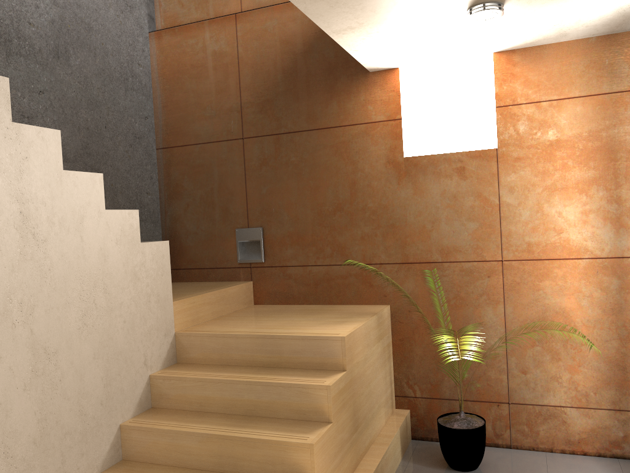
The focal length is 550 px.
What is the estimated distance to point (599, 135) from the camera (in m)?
3.25

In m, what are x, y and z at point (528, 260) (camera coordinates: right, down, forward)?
(1.34, 0.15, 3.42)

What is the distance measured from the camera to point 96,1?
3.84m

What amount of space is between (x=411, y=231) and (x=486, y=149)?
71 cm

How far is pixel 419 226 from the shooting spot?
3656 millimetres

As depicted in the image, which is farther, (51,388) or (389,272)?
(389,272)

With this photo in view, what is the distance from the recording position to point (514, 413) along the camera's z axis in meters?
3.49

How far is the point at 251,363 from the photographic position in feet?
9.93

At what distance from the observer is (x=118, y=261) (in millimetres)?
2789

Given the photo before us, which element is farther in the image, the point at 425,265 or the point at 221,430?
the point at 425,265

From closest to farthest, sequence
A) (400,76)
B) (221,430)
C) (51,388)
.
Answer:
1. (51,388)
2. (221,430)
3. (400,76)

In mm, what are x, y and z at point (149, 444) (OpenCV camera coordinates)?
(-813, 1025, 2684)

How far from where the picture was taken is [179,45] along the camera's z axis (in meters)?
4.27

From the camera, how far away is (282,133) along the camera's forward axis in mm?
3985

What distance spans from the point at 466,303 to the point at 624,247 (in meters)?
0.98

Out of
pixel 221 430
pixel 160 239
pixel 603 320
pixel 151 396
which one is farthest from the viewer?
pixel 160 239

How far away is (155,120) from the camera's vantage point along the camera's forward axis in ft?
14.4

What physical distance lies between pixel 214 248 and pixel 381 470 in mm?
2066

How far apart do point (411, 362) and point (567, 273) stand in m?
1.16

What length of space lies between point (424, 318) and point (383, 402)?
62 cm

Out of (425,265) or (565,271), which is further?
(425,265)

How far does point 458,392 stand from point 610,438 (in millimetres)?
954

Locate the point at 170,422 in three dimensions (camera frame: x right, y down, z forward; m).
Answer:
(-0.72, 0.93, 2.73)
